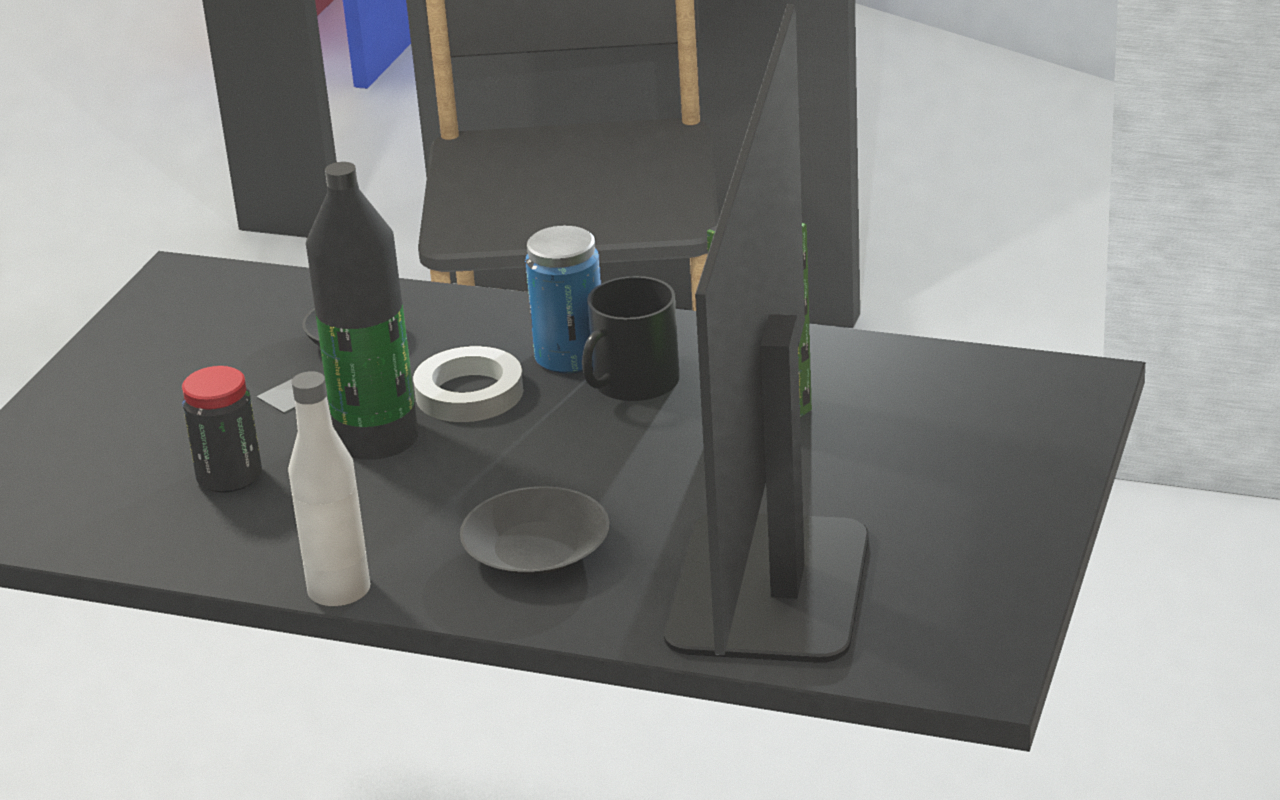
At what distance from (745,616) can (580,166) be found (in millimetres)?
1670

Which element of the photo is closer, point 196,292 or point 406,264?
point 196,292

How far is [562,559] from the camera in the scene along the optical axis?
2.448 m

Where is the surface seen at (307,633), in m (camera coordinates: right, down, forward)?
(-0.314, 0.221, 2.419)

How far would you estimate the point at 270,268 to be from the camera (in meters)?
2.994

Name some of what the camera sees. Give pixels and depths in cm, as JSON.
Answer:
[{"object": "bottle", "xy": [326, 501], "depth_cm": 235.1}]

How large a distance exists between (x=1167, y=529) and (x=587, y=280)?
55.85 inches

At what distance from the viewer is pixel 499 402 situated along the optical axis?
8.793 feet

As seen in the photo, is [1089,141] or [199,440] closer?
[199,440]

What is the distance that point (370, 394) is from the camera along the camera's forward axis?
8.485ft

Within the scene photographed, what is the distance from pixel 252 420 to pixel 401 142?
2565 millimetres

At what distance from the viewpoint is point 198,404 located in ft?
8.315

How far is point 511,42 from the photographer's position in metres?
3.945

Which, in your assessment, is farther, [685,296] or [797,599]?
[685,296]

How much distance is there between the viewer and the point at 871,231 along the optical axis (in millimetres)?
4646

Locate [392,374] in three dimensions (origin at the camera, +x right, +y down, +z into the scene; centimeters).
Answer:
(-25.0, -2.6, 258.7)

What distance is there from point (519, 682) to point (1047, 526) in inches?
50.46

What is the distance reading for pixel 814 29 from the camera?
408.1 centimetres
